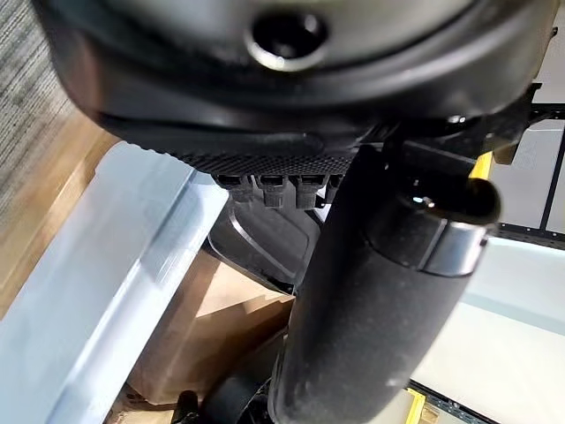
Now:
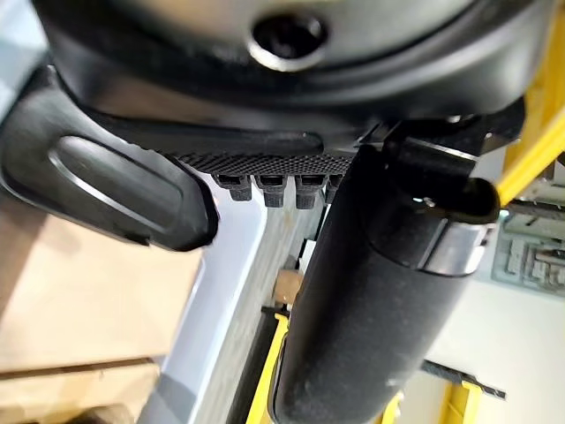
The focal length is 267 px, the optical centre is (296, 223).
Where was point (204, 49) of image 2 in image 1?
on the gripper
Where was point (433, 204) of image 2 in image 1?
on the gripper
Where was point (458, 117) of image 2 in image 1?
on the gripper
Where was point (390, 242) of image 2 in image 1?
on the gripper
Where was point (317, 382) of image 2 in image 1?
on the gripper
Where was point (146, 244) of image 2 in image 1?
[277, 288]
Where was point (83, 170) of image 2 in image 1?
[246, 223]
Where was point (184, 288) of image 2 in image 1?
hidden
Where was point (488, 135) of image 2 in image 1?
on the gripper
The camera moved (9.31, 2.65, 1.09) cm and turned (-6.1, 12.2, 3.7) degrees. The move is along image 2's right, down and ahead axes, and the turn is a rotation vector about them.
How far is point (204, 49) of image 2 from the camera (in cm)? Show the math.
In image 1: it moves with the camera, so can't triangulate
Depth ≈ 4.6 cm
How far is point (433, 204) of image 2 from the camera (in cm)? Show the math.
In image 1: it moves with the camera, so can't triangulate
Depth ≈ 5.5 cm
